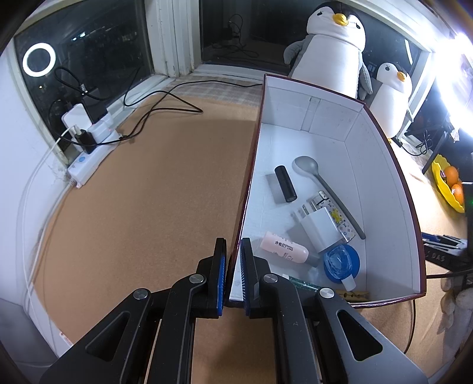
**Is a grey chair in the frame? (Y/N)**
N

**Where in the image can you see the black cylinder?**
(285, 183)

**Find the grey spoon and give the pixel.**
(322, 183)

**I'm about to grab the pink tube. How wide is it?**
21 mm

